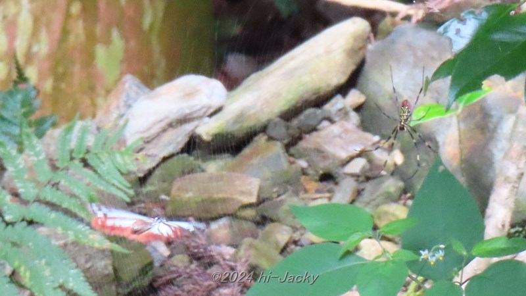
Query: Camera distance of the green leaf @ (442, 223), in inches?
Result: 18.7 inches from the camera.
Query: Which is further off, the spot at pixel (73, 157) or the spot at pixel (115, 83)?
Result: The spot at pixel (115, 83) is the farther one.
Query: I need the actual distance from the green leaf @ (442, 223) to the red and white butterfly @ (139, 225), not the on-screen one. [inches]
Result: Close to 10.0 inches.
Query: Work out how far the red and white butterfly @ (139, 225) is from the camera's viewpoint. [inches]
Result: The depth is 22.9 inches.
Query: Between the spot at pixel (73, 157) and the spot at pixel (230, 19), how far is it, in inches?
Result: That's roughly 10.5 inches.
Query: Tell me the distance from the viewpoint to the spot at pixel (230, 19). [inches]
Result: About 29.3 inches from the camera.
